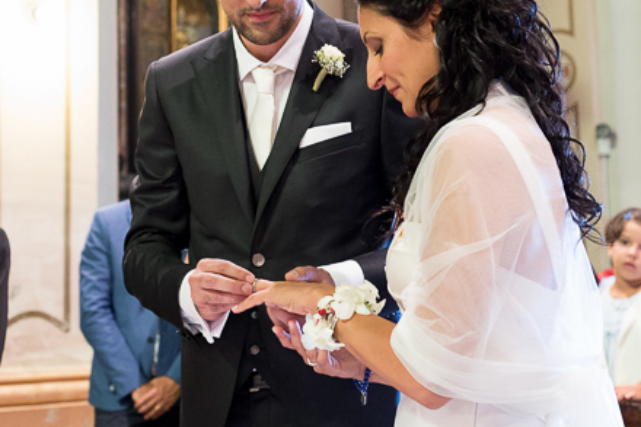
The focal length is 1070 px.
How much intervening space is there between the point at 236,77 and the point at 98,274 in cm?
235

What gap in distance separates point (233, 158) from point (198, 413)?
0.49 metres

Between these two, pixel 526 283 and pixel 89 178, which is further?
pixel 89 178

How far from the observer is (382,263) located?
2.04 metres

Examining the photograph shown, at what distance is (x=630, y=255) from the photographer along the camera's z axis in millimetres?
4513

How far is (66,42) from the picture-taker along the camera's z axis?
17.2 ft

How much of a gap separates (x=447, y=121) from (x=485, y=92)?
0.08 metres

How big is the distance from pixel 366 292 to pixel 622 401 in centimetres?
196

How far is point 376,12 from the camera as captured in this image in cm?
193

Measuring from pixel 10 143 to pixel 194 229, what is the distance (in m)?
3.12

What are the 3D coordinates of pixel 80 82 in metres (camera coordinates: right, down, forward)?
(-1.20, -0.66, 5.29)

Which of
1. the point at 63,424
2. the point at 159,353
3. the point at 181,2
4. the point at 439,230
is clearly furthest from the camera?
the point at 181,2

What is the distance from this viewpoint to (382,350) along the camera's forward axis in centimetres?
184

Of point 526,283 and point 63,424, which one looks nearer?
point 526,283

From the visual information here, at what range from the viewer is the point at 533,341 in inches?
70.5

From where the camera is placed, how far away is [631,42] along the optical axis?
9885 mm

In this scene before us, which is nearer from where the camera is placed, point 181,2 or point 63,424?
point 63,424

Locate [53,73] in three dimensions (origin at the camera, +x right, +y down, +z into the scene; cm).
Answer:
(-131, -69, 519)

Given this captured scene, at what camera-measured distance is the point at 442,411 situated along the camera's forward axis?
6.11 ft

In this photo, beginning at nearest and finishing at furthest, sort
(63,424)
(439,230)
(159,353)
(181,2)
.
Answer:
(439,230) → (159,353) → (63,424) → (181,2)

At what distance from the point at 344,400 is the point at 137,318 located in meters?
2.43

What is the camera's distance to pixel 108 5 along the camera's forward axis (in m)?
5.58

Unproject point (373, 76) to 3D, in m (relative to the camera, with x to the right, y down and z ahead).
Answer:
(0.10, -0.25, 1.97)
